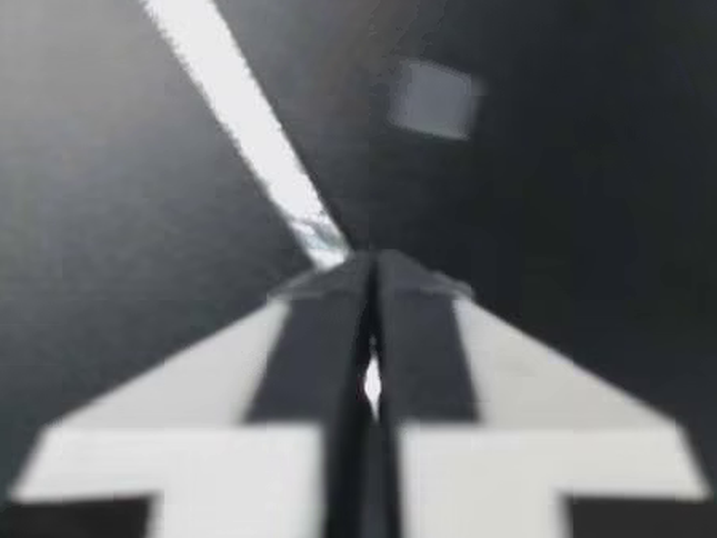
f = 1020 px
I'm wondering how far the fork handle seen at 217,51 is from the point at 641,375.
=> 153 mm
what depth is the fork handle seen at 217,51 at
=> 287 mm
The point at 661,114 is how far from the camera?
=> 287 mm
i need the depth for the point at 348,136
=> 288 mm
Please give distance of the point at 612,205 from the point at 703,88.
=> 41 mm
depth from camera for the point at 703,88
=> 287 mm
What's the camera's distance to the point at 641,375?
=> 294 mm
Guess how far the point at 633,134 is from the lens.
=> 288 mm
